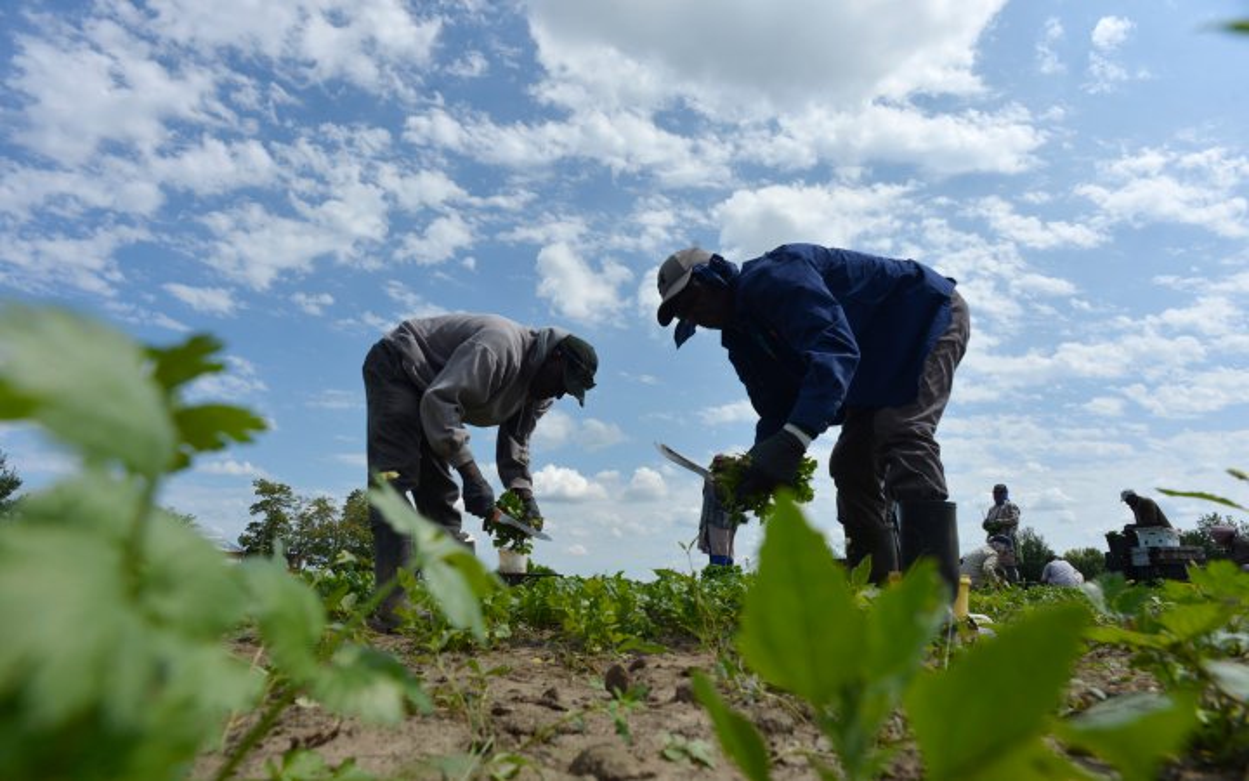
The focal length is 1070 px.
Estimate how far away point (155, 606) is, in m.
1.004
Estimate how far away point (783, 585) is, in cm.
107.6
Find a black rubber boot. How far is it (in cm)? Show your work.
Position in the image: (930, 537)
Endpoints: (915, 502), (953, 596)
Span in the image = √((953 - 915)² + (596 - 502)²) = 101 px
Real span ≈ 28.5 cm
Distance from the camera = focal length · real span / span in the image = 1070 · 28.5 / 101 = 301.9 cm
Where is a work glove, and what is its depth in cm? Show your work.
Position in the image: (771, 465)
Endpoints: (738, 502), (797, 438)
Span in the image = √((797 - 738)² + (502 - 438)²) = 87 px
Real span ≈ 25.8 cm
Distance from the camera = focal length · real span / span in the image = 1070 · 25.8 / 87 = 317.3 cm
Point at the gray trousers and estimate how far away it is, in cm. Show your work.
Position in the image: (895, 452)
Endpoints: (850, 563), (965, 302)
Span in the image = √((965 - 850)² + (563 - 302)²) = 285 px
Real span ≈ 91.1 cm
Distance from the camera = focal length · real span / span in the image = 1070 · 91.1 / 285 = 342.0 cm
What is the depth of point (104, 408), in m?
0.999
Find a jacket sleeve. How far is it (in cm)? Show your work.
Position in the image: (809, 339)
Endpoints: (784, 262), (833, 422)
Span in the image = √((833 - 784)² + (422 - 262)²) = 167 px
Real span ≈ 49.4 cm
Distance from the camera = focal length · real span / span in the image = 1070 · 49.4 / 167 = 316.5 cm
